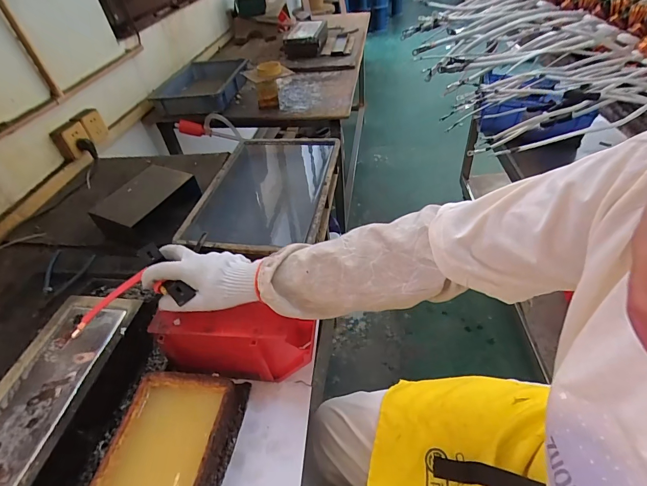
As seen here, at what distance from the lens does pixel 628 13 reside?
82.9 centimetres

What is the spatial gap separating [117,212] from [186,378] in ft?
1.583

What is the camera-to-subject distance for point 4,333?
65.8 cm

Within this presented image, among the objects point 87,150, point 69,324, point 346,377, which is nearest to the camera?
point 69,324

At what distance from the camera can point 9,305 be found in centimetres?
71.0

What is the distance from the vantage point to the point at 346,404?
594 mm

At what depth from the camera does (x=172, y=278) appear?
18.09 inches

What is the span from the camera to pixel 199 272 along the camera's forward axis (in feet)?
1.486

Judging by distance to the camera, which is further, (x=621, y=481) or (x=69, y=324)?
(x=69, y=324)

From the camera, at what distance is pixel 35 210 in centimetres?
98.9

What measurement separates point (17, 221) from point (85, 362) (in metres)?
0.662

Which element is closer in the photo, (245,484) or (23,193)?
(245,484)

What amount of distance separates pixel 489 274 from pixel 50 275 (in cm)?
83.6

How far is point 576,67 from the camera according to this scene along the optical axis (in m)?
0.766

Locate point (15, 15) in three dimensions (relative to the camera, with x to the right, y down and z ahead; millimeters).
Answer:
(-839, -619, 956)

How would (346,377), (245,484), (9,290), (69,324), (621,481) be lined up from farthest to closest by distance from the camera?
(346,377)
(9,290)
(69,324)
(245,484)
(621,481)

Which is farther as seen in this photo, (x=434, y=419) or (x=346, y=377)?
(x=346, y=377)

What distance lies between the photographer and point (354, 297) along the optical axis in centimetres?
40.9

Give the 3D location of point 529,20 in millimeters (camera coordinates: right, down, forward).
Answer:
(615, -662, 1046)

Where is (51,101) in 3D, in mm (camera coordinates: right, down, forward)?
(-824, -428, 1062)

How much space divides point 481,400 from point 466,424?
0.043 meters

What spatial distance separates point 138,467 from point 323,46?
2.113m

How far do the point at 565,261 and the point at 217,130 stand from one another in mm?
1373
